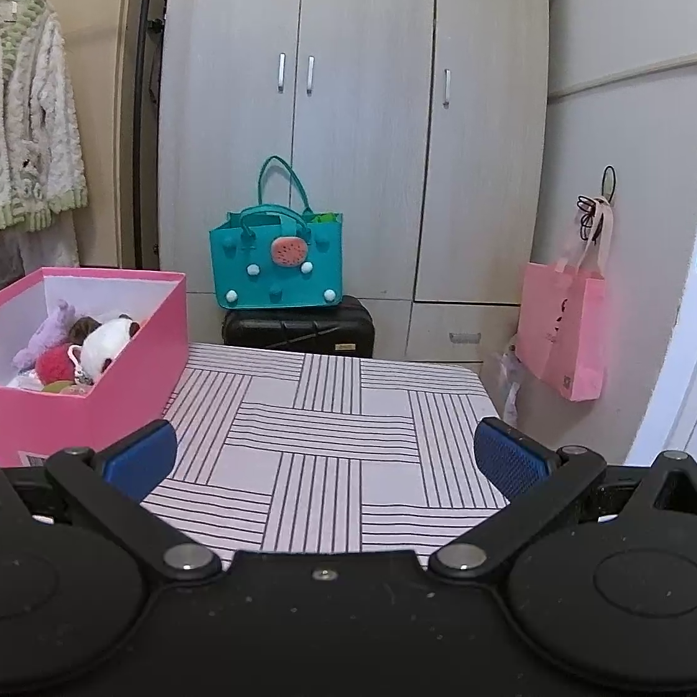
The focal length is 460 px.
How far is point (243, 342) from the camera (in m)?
1.053
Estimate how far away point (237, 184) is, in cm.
114.9
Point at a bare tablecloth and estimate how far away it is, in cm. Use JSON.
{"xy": [331, 437], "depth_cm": 43.6}
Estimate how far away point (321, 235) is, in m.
1.033
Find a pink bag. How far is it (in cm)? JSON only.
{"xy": [564, 325], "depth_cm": 92.9}
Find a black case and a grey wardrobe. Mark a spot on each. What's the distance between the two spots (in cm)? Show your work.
Black case: at (300, 328), depth ≈ 105.6 cm
Grey wardrobe: at (362, 107), depth ≈ 109.5 cm
Difference across the image ≈ 58.2 cm
Depth difference = 109.5 - 105.6 = 3.9 cm
Straight-line distance = √(difference across the image² + depth difference²) = √(58.2² + 3.9²) = 58.3 cm
